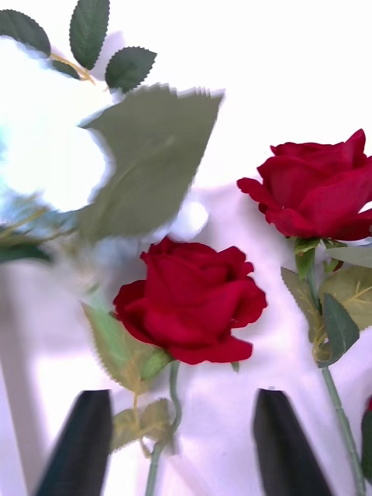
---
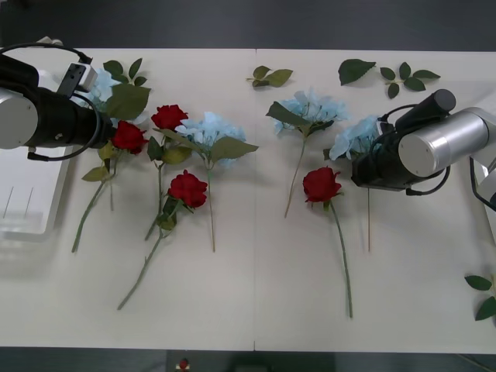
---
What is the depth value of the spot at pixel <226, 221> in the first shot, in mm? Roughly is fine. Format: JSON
{"answer_mm": 233}
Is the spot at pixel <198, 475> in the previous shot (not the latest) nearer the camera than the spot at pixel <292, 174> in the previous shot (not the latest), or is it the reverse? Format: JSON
{"answer": "spot at pixel <292, 174> in the previous shot (not the latest)"}
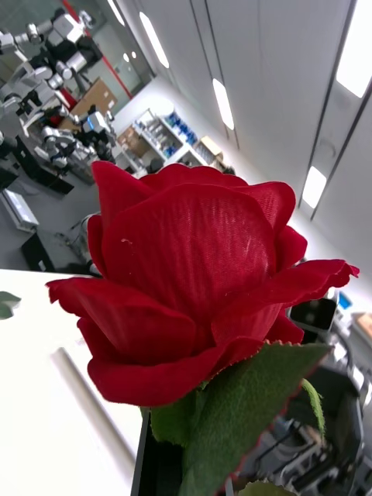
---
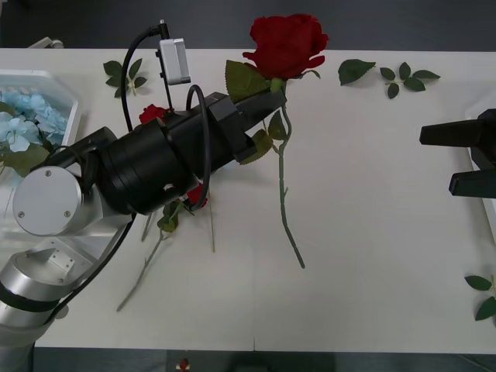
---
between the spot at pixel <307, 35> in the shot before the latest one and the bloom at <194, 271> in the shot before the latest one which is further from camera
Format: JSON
{"answer": "spot at pixel <307, 35> in the shot before the latest one"}
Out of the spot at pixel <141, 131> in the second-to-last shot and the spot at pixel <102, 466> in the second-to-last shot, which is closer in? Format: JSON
{"answer": "spot at pixel <102, 466> in the second-to-last shot"}
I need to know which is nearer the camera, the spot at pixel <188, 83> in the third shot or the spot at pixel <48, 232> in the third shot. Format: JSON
{"answer": "spot at pixel <48, 232> in the third shot"}
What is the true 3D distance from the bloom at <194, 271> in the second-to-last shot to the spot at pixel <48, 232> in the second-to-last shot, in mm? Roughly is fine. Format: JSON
{"answer_mm": 2574}
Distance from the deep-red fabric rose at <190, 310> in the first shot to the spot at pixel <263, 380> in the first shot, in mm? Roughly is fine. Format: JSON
{"answer_mm": 99}
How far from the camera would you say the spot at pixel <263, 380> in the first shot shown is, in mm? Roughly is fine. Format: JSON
{"answer_mm": 225}
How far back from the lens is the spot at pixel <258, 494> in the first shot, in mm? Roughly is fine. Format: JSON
{"answer_mm": 218}
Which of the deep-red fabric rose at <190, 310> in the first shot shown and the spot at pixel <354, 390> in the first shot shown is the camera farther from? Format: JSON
{"answer": "spot at pixel <354, 390> in the first shot shown"}
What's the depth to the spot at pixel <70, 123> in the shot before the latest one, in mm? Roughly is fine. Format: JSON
{"answer_mm": 4040}
